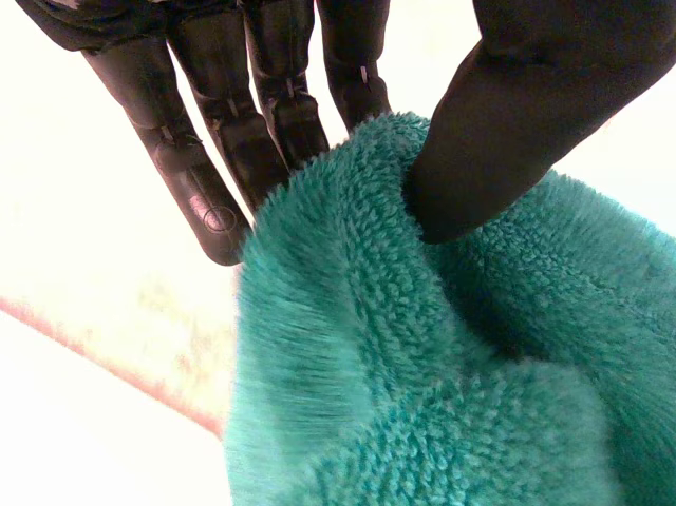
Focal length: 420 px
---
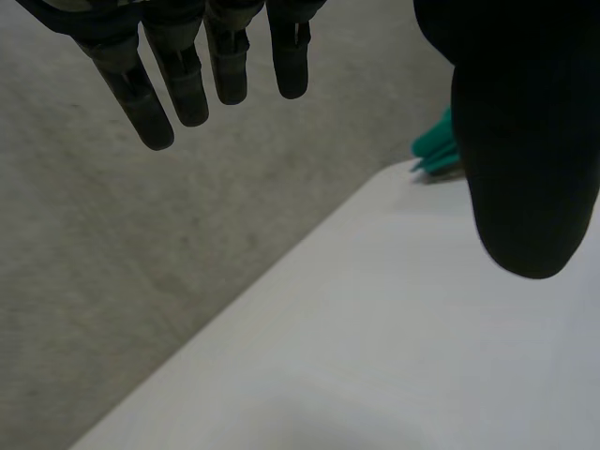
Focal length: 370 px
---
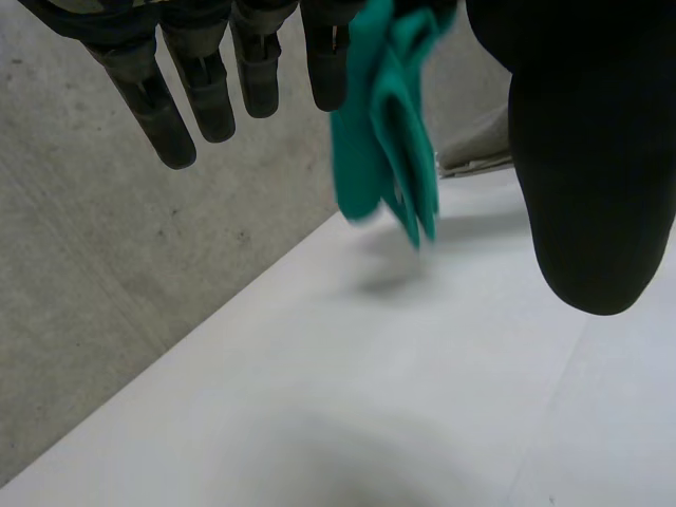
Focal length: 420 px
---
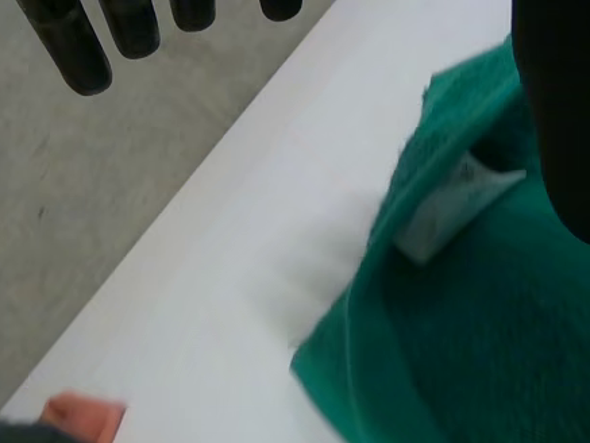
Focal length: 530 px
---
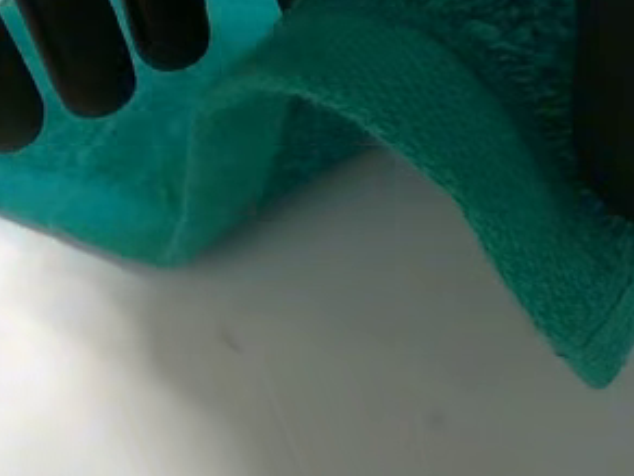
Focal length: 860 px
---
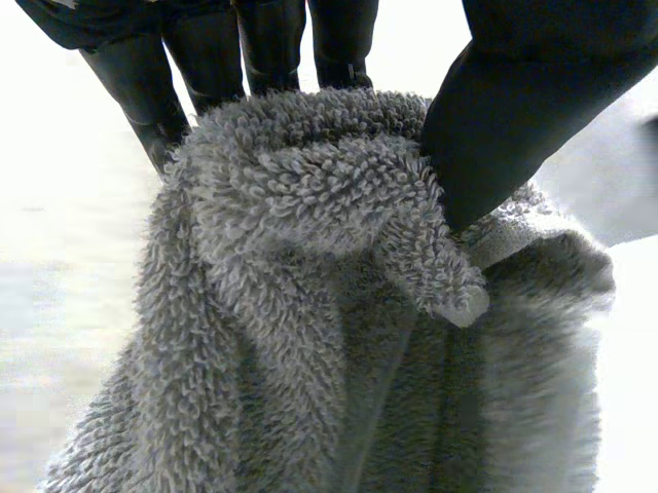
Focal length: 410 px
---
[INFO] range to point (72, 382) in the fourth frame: 45.0 cm.
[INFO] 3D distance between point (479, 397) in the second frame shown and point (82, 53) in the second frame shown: 70.5 cm.
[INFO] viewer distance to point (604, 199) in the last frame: 97.4 cm.
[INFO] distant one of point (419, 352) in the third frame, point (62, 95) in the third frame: Point (62, 95) in the third frame.
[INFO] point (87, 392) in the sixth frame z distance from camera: 48.8 cm.
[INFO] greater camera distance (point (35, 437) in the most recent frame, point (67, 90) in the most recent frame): Point (67, 90) in the most recent frame.
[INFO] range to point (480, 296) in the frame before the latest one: 14.9 cm.
